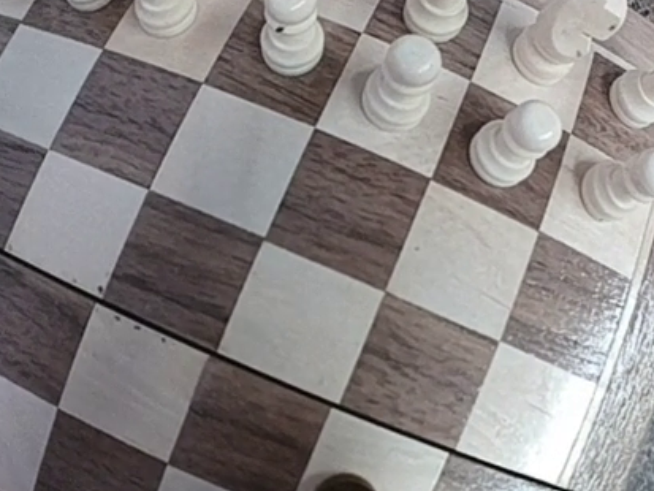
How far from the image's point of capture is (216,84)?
5.13 inches

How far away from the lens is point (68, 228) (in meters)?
0.12

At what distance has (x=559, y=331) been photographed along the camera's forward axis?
0.13 m

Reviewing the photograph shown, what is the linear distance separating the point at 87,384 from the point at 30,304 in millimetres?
25

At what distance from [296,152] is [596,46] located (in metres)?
0.09

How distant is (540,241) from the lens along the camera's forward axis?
0.13m

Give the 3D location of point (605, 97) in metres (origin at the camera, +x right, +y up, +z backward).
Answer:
(0.078, 0.043, -0.137)

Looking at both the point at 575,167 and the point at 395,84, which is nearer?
the point at 395,84

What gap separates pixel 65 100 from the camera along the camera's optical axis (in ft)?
0.42

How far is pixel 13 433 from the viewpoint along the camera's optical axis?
11.6cm

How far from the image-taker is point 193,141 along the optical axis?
12.8cm

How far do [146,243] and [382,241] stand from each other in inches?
2.19

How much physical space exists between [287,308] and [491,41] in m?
0.09

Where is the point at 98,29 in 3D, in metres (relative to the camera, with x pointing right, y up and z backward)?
(-0.062, 0.059, -0.131)

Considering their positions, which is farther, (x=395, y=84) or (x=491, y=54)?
(x=491, y=54)

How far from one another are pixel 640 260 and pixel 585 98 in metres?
0.05

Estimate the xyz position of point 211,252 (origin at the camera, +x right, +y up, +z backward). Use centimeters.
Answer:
(-2.7, -0.1, -12.5)

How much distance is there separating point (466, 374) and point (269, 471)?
0.170 feet

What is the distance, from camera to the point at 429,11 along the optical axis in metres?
0.12

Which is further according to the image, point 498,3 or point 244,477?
point 498,3

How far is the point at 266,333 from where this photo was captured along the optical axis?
12.3 cm
